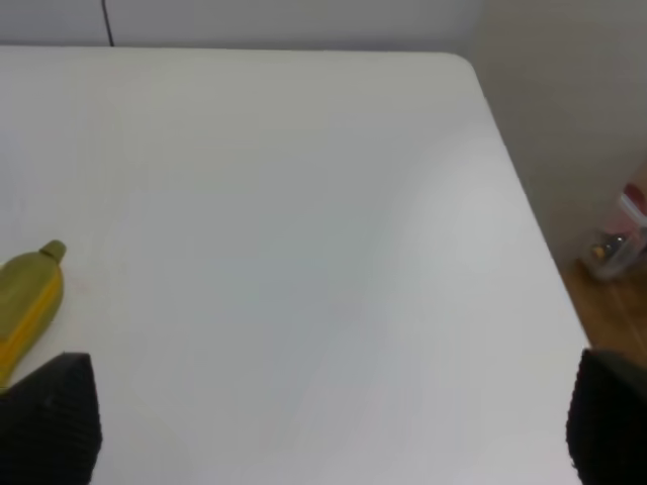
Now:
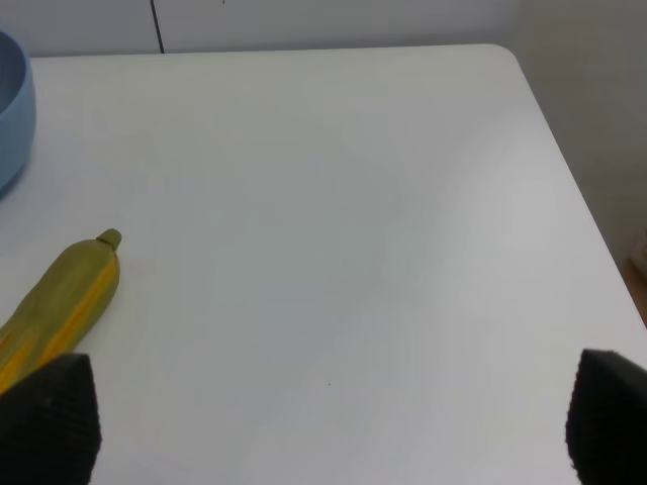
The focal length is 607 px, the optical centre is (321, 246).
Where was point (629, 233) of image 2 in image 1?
[577, 235]
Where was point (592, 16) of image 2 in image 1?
[549, 27]
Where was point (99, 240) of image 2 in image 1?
[42, 253]
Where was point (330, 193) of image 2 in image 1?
[284, 203]
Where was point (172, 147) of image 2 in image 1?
[123, 149]
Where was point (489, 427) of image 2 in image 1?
[432, 448]
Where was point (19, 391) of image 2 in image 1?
on the gripper
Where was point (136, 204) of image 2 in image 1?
[85, 210]
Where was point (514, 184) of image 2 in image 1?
[465, 199]
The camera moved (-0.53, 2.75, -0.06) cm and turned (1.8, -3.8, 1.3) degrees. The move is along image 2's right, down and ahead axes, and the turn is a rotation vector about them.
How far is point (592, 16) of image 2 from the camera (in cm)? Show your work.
Same point in image 1: (549, 27)
Lens distortion: small
Corrected for the turn = (549, 27) rotated by (-1.8, 3.8, -1.3) degrees = (588, 37)
Disparity in y = 37 − 16 = 21 px
Pixels from centre = 37 − 246 = -209 px
Depth = (focal length × move down − pixels from centre × move ahead) / disparity = (607 × 2.75 − (-209) × (-0.06)) / 21 = (1669.25 − 12.54) / 21 = 1656.71 / 21 = 78.9 cm
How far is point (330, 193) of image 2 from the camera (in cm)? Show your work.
Same point in image 1: (284, 203)
Lens distortion: small
Corrected for the turn = (284, 203) rotated by (-1.8, 3.8, -1.3) degrees = (324, 223)
Disparity in y = 223 − 193 = 30 px
Pixels from centre = 223 − 246 = -23 px
Depth = (focal length × move down − pixels from centre × move ahead) / disparity = (607 × 2.75 − (-23) × (-0.06)) / 30 = (1669.25 − 1.38) / 30 = 1667.87 / 30 = 55.6 cm
